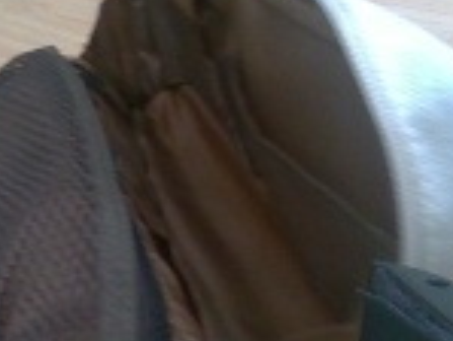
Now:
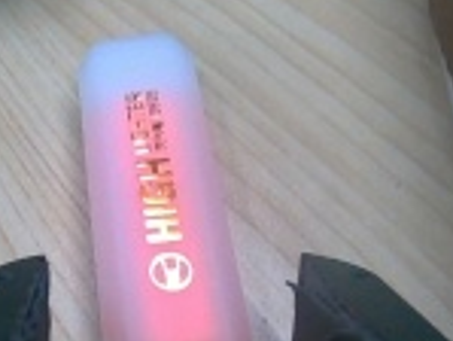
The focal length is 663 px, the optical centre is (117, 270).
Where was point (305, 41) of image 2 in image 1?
out of view
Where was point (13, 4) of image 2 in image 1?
out of view
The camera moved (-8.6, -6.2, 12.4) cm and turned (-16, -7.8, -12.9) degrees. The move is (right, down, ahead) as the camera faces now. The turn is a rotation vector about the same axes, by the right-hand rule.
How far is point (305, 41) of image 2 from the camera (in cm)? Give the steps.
Same point in image 1: out of view, so can't triangulate
Depth by eye ≈ 15.9 cm
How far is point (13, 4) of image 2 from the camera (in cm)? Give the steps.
Same point in image 1: out of view, so can't triangulate
Depth by eye ≈ 17.8 cm
